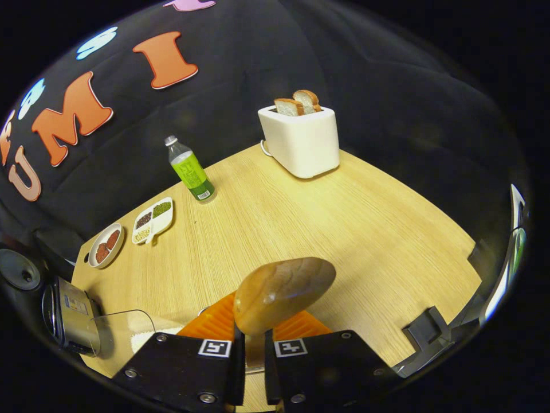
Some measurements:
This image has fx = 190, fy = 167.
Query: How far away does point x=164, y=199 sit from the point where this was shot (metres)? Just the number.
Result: 0.544
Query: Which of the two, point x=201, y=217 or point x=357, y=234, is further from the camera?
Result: point x=201, y=217
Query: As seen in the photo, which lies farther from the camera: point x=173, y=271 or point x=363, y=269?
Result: point x=173, y=271
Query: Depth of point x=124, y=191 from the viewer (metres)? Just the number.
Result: 0.582
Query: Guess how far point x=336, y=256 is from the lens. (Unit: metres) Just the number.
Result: 0.277
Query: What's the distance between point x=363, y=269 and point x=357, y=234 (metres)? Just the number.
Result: 0.074
